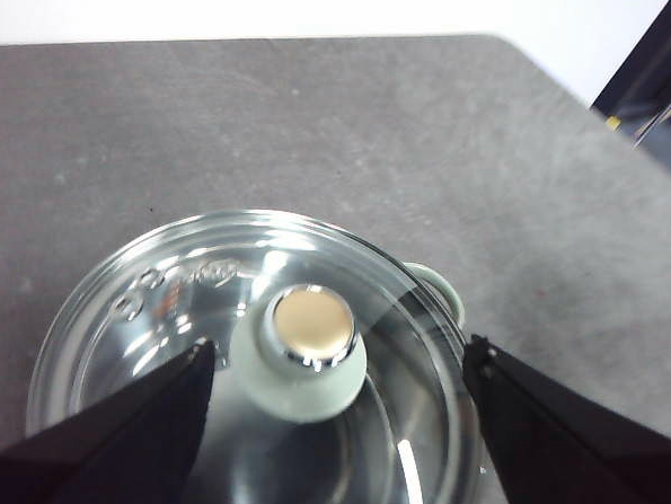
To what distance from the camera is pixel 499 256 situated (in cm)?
60.2

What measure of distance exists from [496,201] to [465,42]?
1.520 feet

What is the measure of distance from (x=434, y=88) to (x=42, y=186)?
58.9 cm

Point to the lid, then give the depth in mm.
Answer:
(255, 353), 250 mm

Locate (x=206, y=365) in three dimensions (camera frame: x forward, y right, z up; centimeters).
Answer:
(12.3, -3.1, -2.7)

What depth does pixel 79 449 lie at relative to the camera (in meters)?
0.08

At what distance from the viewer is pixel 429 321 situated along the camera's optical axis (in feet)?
1.14

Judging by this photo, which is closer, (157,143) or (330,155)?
(157,143)

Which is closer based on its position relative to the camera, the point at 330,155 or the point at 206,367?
the point at 206,367

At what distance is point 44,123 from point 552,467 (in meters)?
0.58

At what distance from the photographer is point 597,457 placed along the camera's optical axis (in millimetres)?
78

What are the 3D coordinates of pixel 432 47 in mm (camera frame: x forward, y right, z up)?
(929, 176, 370)

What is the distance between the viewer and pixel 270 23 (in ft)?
2.51

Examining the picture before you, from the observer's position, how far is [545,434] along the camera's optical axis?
0.306 ft

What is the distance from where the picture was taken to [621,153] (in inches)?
33.69

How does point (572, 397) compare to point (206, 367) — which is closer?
point (572, 397)

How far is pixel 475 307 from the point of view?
0.54 m

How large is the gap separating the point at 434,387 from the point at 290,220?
5.81 inches
